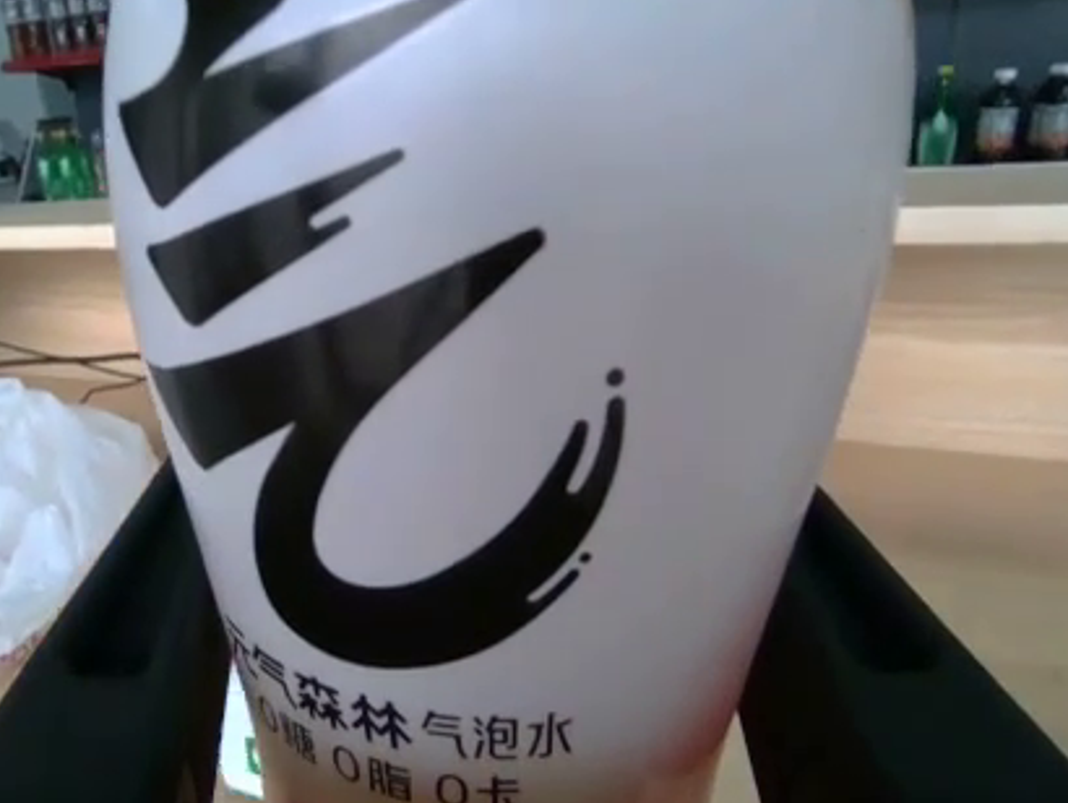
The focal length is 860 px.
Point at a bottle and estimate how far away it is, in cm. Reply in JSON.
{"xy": [488, 374], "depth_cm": 6.3}
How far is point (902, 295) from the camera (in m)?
0.515
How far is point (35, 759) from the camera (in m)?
0.070
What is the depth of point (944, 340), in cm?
51.6
